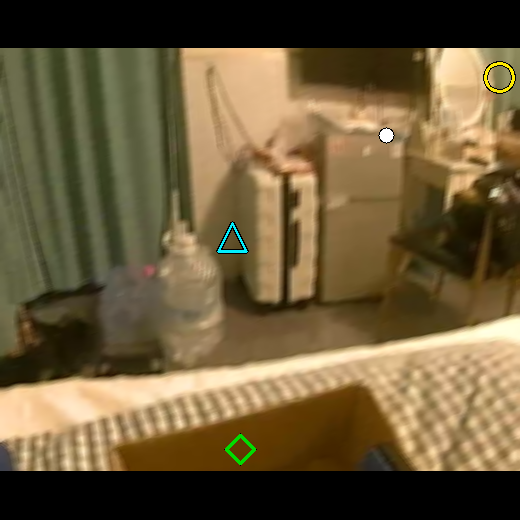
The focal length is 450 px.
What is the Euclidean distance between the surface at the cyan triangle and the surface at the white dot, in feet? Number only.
3.1
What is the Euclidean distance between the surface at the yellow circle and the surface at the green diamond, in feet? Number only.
9.0
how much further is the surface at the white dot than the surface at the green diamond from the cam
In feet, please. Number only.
5.1
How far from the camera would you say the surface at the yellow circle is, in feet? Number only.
7.4
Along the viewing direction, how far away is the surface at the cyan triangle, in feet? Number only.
7.5
